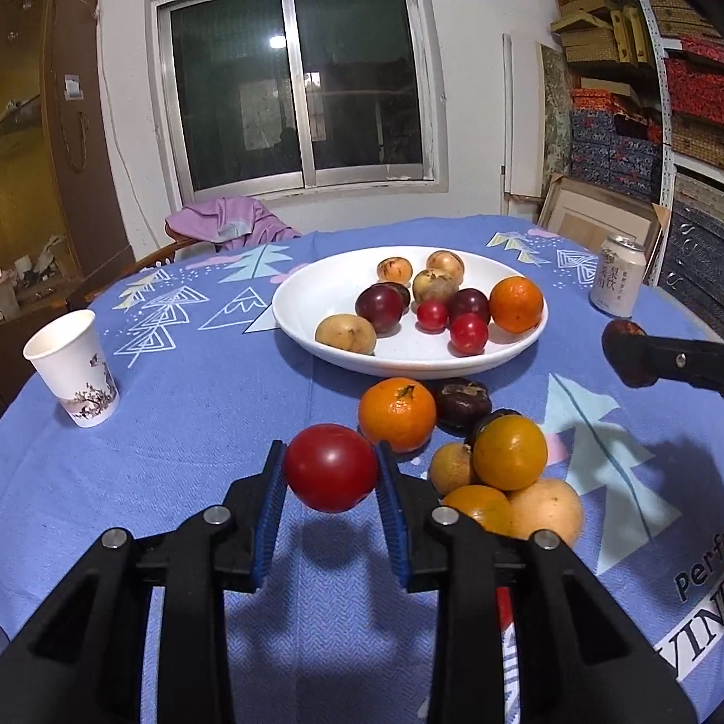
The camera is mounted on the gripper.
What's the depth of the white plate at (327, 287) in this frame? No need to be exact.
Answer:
0.37 m.
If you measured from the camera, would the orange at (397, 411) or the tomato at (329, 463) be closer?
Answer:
The tomato.
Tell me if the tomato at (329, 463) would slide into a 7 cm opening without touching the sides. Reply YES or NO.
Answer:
YES.
